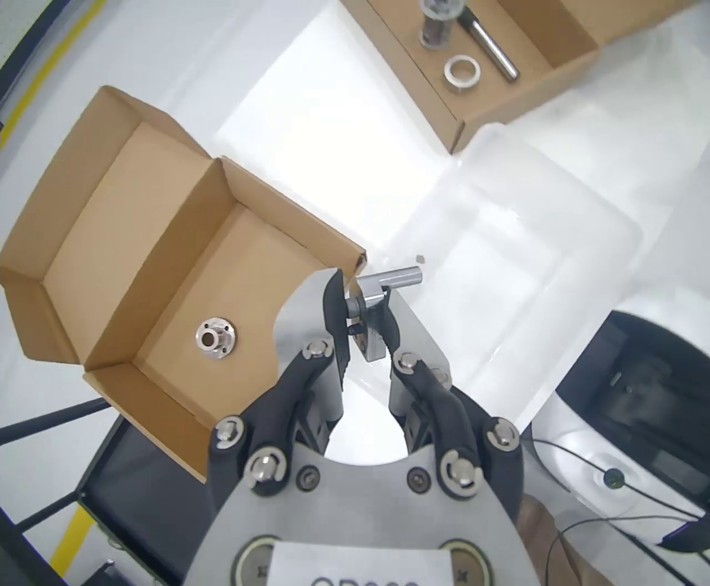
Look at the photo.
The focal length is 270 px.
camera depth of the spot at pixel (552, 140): 33.7 cm.
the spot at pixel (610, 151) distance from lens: 32.6 cm.
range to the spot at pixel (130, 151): 35.4 cm.
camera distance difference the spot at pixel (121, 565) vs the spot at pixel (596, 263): 72.4 cm.
